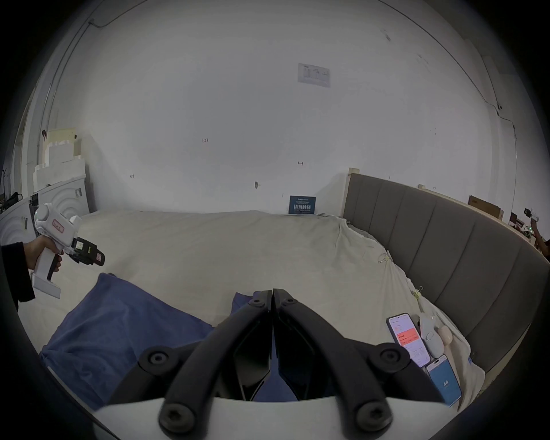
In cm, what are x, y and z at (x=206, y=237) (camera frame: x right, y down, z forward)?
(-30.0, 7.3, 66.1)

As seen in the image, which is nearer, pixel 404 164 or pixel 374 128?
pixel 374 128

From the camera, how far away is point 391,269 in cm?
44.6

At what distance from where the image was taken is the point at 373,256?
538mm

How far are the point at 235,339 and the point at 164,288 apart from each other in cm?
43.8

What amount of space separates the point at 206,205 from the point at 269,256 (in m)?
0.676

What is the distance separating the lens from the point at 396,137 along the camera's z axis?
3.037ft

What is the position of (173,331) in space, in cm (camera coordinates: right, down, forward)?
(-21.7, 23.6, 25.0)

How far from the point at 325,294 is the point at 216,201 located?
0.875 metres

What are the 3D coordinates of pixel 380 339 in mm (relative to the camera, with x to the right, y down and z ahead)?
(234, 266, 249)

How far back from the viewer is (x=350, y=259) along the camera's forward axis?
0.536m

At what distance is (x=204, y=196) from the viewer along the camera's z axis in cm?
100.0

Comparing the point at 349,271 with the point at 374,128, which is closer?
the point at 349,271

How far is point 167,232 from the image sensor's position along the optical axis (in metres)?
0.666

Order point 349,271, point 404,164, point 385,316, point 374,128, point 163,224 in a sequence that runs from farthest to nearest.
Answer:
1. point 404,164
2. point 374,128
3. point 163,224
4. point 349,271
5. point 385,316

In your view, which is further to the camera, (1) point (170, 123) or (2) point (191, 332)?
(1) point (170, 123)

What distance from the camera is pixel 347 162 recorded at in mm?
990

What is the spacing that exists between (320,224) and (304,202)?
0.833ft

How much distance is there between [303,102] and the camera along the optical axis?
0.837 metres

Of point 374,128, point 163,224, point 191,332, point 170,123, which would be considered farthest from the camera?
point 374,128

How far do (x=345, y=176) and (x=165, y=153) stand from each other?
1.239 metres

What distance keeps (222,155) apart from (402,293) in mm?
1095

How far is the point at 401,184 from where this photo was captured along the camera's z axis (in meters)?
0.519
